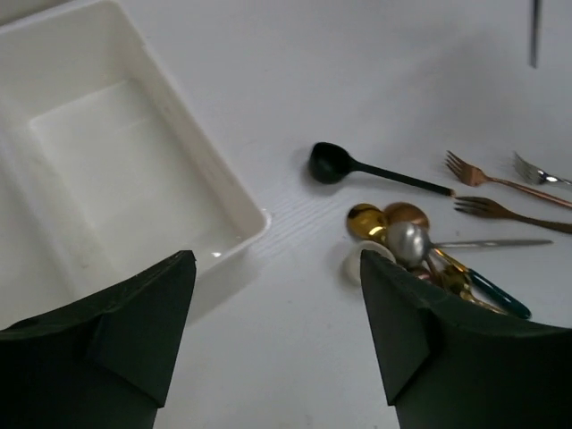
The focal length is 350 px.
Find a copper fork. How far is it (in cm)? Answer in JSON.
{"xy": [467, 173], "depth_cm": 40.9}
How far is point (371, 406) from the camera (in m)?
0.32
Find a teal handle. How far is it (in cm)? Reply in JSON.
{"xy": [509, 303], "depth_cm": 36.4}
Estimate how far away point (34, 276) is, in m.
0.32
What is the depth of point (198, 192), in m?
0.36
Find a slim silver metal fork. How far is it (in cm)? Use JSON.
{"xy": [533, 174], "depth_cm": 42.3}
